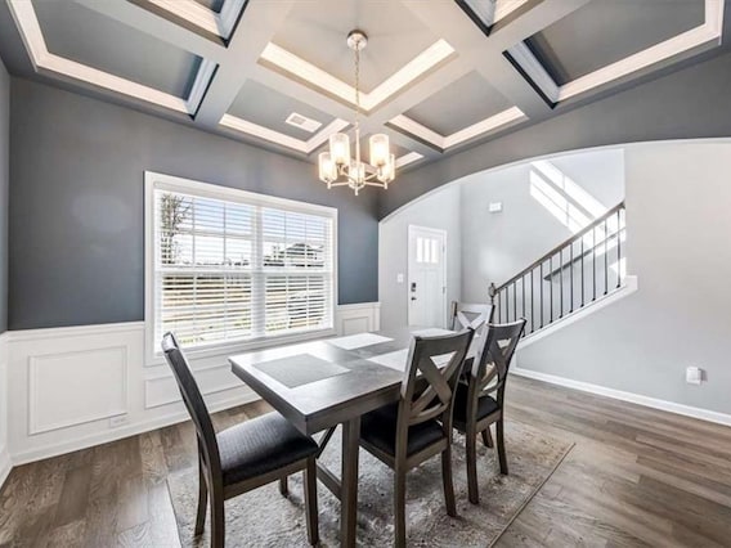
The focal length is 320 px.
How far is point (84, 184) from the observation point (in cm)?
242

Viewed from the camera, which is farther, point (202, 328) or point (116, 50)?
point (202, 328)

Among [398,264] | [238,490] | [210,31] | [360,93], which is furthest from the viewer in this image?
[398,264]

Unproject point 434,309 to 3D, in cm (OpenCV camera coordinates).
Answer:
(124, 63, 567)

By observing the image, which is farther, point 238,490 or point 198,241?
point 198,241

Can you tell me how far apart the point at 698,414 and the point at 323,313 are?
3809mm

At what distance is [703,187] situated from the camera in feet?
9.61

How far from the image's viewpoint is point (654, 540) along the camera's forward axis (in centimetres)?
156

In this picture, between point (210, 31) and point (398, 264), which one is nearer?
point (210, 31)

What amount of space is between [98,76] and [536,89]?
3181mm

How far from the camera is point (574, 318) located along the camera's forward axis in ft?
12.0

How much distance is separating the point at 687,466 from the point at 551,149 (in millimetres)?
2527

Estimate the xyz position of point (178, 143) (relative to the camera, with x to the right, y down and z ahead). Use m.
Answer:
(-1.68, -1.18, 2.87)

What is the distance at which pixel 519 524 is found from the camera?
1.67 m

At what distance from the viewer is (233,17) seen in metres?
1.76

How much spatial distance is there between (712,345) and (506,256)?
2.87 meters

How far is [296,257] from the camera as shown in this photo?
3.69 m

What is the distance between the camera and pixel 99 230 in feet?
8.14

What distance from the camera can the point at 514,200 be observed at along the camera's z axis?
17.7 feet

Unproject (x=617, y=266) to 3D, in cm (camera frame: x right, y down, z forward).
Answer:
(346, -10, 432)

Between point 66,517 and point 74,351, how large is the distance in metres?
1.13

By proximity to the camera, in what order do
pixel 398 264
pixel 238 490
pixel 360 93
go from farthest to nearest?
pixel 398 264, pixel 360 93, pixel 238 490

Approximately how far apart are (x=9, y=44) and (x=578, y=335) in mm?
5266
